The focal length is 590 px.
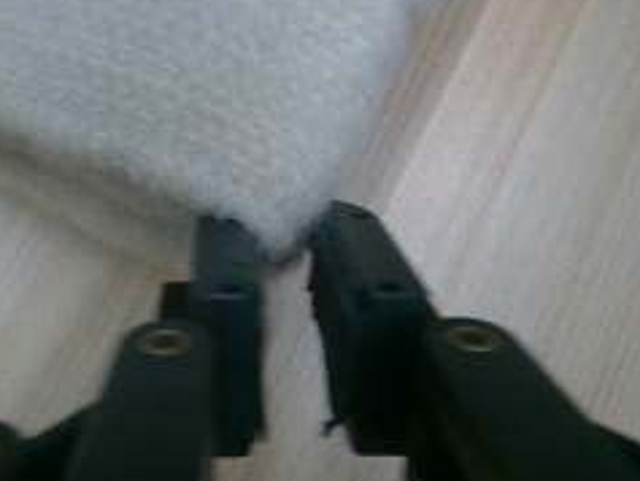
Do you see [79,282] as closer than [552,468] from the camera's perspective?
No

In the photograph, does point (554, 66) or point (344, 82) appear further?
point (554, 66)

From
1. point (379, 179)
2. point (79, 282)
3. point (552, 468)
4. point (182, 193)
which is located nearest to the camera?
point (552, 468)

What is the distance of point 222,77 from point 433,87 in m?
0.062

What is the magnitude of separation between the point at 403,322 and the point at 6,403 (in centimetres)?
8.4

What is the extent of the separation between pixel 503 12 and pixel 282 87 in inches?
3.06

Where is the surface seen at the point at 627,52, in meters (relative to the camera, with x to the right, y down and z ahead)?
(0.078, -0.048, 0.163)

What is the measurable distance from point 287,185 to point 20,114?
50 millimetres

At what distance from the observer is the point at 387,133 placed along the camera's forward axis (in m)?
0.142

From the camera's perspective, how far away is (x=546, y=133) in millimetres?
153

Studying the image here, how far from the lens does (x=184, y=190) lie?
98 mm

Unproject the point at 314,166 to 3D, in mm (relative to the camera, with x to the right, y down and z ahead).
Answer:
(-1, -12, 99)

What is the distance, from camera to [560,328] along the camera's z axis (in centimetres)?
14.6

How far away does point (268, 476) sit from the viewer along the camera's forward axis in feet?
0.403

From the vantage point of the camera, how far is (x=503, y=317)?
14.2 cm

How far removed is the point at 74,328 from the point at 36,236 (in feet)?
0.069

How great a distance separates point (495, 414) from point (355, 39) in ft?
0.230

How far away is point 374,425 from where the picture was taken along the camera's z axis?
84 millimetres

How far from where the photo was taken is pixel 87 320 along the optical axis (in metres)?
0.118

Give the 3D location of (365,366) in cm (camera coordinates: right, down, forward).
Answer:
(0.6, 1.7, 8.1)

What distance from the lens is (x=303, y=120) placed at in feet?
0.348

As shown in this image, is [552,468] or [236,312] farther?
[236,312]

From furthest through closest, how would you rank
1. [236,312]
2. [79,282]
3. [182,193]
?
[79,282], [182,193], [236,312]
